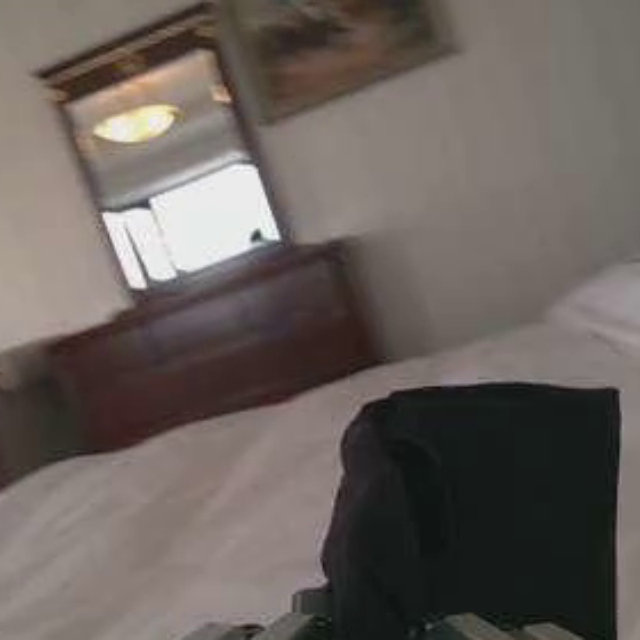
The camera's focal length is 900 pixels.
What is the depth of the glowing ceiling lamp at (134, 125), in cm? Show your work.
True size ≈ 33.9 cm
Endpoints: (99, 138), (179, 111)
Size in the image = √((179 - 99)² + (138 - 111)²) = 84 px
Distance = focal length × true size / size in the image = 900 × 33.9 / 84 = 363.2 cm
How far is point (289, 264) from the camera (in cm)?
309.4
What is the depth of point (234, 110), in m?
3.463
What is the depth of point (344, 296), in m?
3.090
